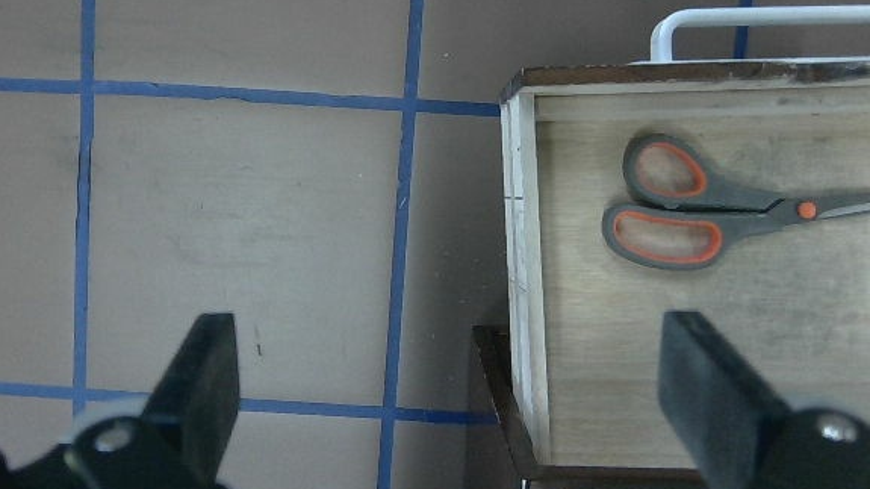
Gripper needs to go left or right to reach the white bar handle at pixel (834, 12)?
right

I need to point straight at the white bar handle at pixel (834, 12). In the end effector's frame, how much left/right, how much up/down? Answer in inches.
right by 8.8 in, up by 2.5 in

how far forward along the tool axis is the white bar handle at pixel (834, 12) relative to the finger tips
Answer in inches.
10.0 in

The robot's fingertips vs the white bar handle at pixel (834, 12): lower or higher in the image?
lower

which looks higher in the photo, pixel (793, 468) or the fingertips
the fingertips

